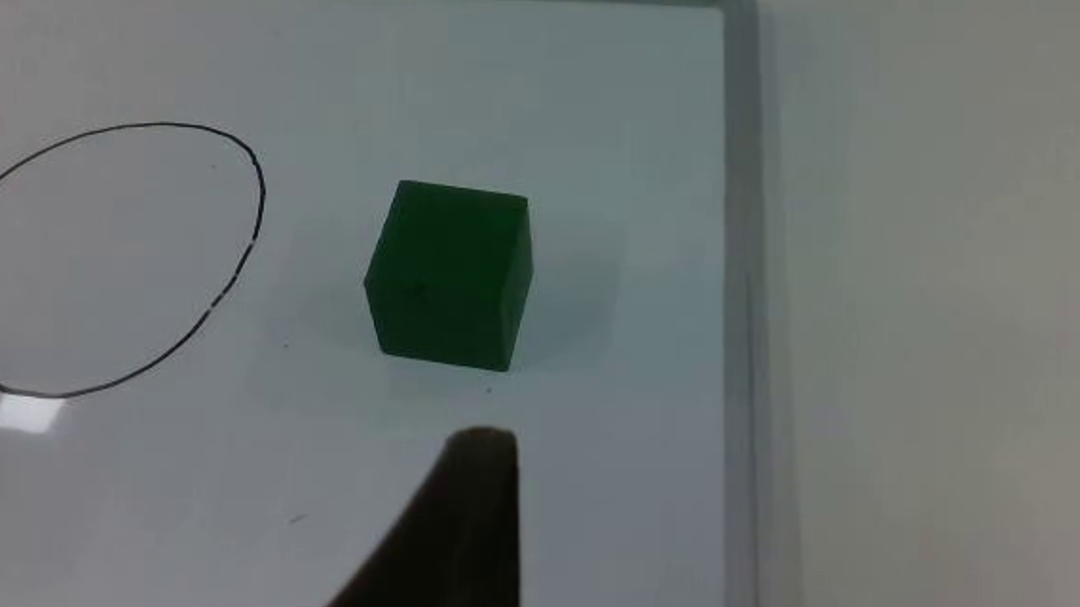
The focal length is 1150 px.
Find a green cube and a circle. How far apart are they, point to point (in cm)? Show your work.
Green cube: pixel (448, 274), depth ~ 39.8 cm
Circle: pixel (145, 198), depth ~ 49.4 cm
Difference in the image plane ~ 14.1 cm
Depth difference = 49.4 - 39.8 = 9.6 cm
Straight-line distance = sqrt(difference in the image plane**2 + depth difference**2) = sqrt(14.1**2 + 9.6**2) = 17.1 cm
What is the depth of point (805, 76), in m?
0.536
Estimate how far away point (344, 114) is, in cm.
52.5
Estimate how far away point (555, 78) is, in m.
0.536
